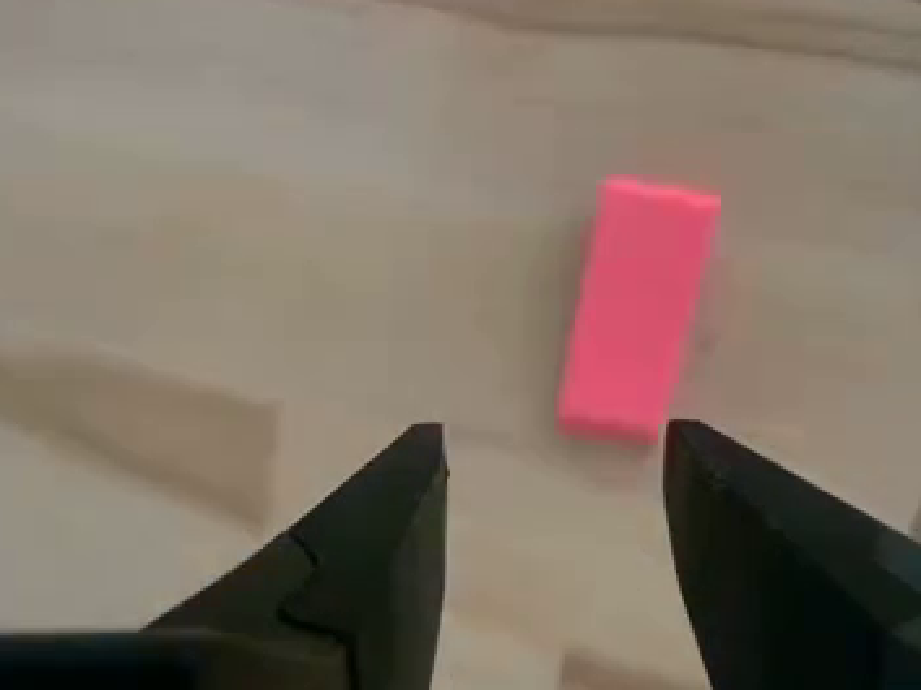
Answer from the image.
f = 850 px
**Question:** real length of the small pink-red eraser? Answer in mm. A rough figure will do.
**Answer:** 48 millimeters

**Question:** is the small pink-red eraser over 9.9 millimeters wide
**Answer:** yes

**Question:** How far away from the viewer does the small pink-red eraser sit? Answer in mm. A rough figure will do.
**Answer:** 152 millimeters

